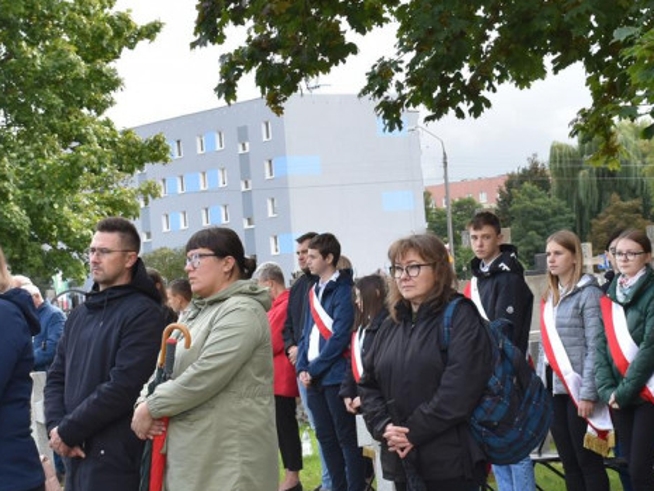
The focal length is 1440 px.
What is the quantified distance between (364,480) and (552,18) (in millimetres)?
5095

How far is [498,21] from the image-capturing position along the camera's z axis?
14.5 meters

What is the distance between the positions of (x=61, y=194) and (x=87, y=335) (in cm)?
2650

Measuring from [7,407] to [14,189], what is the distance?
1054 inches

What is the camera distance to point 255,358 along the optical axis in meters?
6.39

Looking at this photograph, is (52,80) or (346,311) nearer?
(346,311)

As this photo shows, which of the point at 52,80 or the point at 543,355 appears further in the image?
the point at 52,80

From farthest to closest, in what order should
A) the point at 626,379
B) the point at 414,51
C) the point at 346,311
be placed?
1. the point at 414,51
2. the point at 346,311
3. the point at 626,379

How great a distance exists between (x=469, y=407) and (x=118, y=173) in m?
32.8

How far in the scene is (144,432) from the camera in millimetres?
6242

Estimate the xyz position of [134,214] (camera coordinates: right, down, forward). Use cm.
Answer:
(-531, -84, 3989)

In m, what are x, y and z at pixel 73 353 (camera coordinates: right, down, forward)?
(-1.19, 0.51, 6.76)

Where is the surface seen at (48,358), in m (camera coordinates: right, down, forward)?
(-2.27, 0.92, 11.72)

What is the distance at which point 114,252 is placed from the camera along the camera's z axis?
659 centimetres

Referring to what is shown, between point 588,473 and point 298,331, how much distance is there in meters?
3.38

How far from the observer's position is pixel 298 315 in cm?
1227

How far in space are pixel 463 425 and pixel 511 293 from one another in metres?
3.86

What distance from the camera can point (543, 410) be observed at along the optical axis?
6756mm

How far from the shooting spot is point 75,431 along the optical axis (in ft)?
21.3

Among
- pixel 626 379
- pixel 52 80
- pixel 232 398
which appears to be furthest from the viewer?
pixel 52 80

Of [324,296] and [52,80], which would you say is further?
[52,80]

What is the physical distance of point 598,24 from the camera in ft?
45.5

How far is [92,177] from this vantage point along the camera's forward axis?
3498 cm
